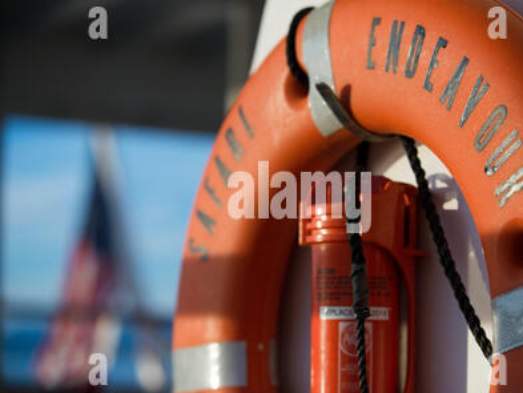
Input: Tell me the distance between the camera and the fire extinguisher label at (353, 360). [feet] Round it. Digits only.
Output: 5
Input: How far off is the white reflective tape band at (210, 367) from whoever took this picture? [feet] Round it. Digits only.
Output: 6
Input: Could you tell me whether the white reflective tape band at (210, 367) would fit into a gap 0.3 feet wide?
Output: Yes.
Input: Based on this photo, what's the distance between the black rope at (358, 276) and the white reflective tape band at (210, 367)? [feet] Round it. Digits only.
Output: 1
